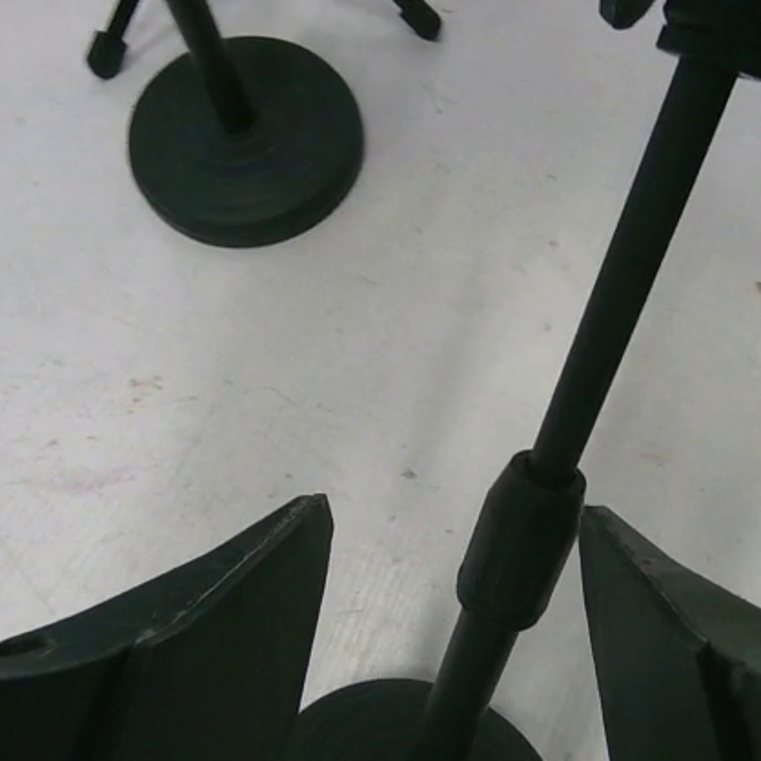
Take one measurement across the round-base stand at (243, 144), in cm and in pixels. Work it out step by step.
True span ~ 11.2 cm
Edge pixels: (137, 180), (356, 107)
Span in the image = sqrt((356 - 137)**2 + (180 - 107)**2) = 231 px
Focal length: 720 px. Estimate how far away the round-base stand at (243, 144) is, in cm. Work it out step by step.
Depth = focal length * true span / span in the image = 720 * 11.2 / 231 = 34.9 cm
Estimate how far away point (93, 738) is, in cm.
6.1
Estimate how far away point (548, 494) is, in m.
0.167
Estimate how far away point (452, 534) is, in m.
0.308
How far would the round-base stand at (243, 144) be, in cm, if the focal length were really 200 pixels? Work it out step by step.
Depth = focal length * true span / span in the image = 200 * 11.2 / 231 = 9.7 cm
